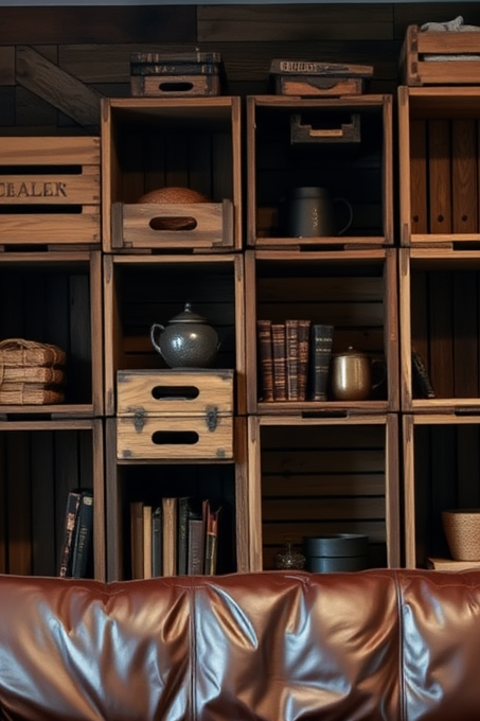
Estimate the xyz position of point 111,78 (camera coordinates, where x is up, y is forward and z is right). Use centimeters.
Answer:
(94, 498, -43)

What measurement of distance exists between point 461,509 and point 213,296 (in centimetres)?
111

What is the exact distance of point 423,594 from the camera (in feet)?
13.2

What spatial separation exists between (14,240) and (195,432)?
33.1 inches

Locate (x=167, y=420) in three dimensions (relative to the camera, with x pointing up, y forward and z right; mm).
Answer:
(-187, 4498, -224)

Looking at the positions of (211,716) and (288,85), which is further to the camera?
(288,85)

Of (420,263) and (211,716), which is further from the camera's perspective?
(420,263)

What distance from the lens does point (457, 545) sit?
4607 mm

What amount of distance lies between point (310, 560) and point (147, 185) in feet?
4.57

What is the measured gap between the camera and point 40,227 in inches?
182

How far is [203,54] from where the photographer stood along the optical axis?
4.61 meters

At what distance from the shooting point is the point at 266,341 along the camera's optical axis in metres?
4.60

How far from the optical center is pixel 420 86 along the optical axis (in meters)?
4.61

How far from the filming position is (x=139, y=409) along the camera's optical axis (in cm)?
451

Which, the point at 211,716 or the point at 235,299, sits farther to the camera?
the point at 235,299

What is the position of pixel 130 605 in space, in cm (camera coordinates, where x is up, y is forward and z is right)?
(-69, 402, -31)

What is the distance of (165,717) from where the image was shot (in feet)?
12.7

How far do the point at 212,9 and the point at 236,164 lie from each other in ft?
2.25

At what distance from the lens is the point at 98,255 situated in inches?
182

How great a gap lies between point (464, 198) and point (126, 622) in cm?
192

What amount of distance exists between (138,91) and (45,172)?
392 mm
